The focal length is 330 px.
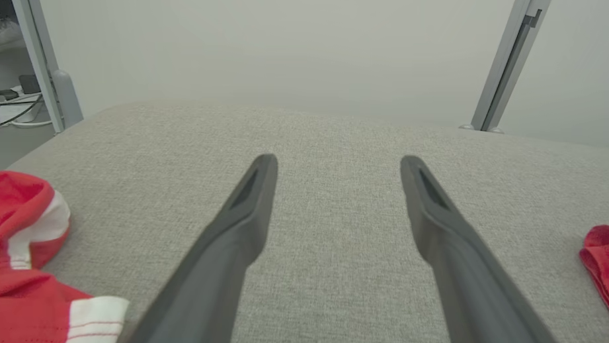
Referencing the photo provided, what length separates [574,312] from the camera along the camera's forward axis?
0.633 feet

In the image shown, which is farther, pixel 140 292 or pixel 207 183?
pixel 207 183

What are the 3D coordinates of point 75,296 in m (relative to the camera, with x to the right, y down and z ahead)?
(-0.112, 0.061, 0.177)

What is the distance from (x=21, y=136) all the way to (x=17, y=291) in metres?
1.143

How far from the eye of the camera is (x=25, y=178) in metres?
0.226

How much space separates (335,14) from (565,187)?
0.498m

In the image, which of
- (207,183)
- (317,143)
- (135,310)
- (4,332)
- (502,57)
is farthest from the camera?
(502,57)

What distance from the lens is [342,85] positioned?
27.51 inches

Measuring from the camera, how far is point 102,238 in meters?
0.245

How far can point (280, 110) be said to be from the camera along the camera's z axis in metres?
0.444

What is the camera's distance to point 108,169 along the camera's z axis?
0.313 metres

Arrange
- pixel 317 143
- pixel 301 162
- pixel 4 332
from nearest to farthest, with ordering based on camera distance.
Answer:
1. pixel 4 332
2. pixel 301 162
3. pixel 317 143

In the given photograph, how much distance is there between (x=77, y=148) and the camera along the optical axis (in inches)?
13.75

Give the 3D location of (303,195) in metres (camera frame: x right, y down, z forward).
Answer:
(0.000, 0.021, 0.281)

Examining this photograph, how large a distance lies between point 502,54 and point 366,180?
0.517 metres

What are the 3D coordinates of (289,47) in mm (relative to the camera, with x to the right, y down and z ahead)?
(-33, -259, 673)

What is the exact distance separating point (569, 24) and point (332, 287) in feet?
2.270

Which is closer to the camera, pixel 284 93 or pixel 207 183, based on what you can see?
pixel 207 183

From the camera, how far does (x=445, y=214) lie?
78 millimetres

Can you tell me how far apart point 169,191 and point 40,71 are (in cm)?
82.4

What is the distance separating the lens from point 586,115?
633 millimetres

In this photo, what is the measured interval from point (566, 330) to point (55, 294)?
0.279 m

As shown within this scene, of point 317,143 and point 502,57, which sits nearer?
point 317,143
